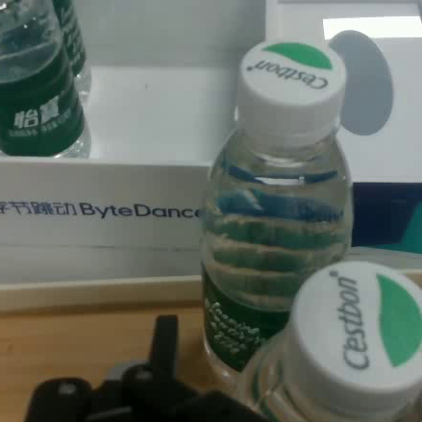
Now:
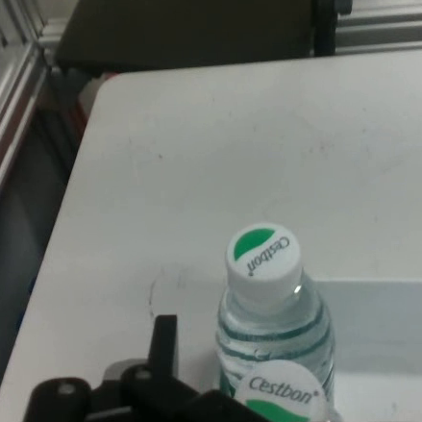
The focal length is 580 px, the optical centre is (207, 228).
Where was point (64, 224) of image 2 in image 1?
out of view
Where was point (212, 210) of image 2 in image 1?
out of view
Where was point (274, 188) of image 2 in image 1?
out of view
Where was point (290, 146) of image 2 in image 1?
out of view
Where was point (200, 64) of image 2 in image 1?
out of view
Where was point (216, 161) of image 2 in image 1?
out of view
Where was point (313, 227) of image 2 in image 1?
out of view
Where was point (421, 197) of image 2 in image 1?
out of view
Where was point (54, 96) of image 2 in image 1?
out of view
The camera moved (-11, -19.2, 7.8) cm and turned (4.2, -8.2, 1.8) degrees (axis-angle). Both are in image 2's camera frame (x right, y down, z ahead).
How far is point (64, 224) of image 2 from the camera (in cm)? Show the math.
Same point in image 1: out of view, so can't triangulate
Depth ≈ 53.4 cm
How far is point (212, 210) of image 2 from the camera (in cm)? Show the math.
Same point in image 1: out of view, so can't triangulate
Depth ≈ 51.5 cm
